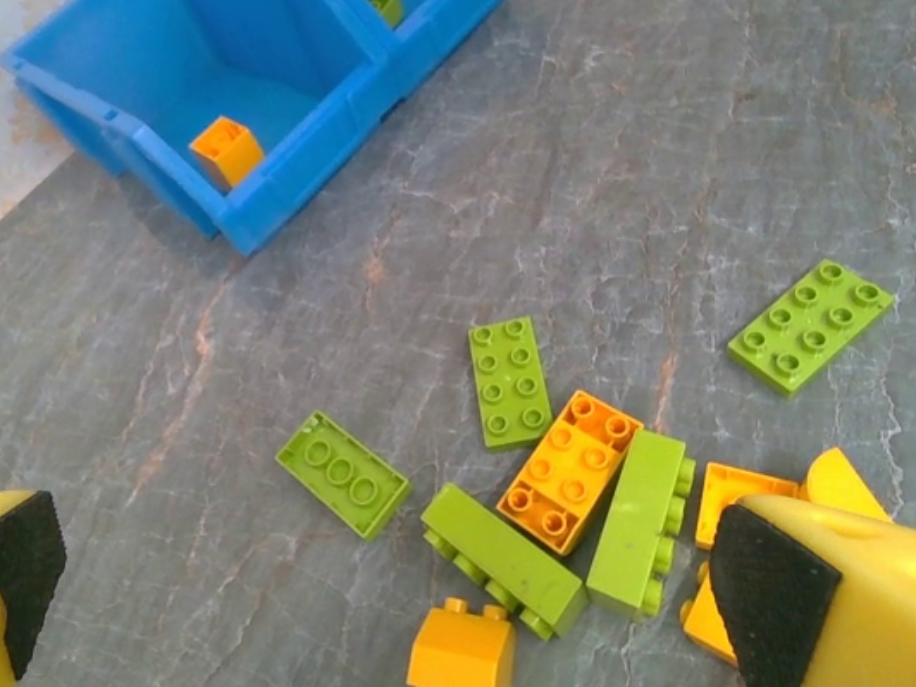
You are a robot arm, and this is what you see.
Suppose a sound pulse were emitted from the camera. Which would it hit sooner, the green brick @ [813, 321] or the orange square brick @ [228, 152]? the green brick
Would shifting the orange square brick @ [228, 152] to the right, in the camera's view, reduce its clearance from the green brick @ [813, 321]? yes
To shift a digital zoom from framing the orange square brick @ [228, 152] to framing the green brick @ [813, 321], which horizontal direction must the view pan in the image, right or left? right
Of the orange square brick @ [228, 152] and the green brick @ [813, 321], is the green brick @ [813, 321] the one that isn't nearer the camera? no
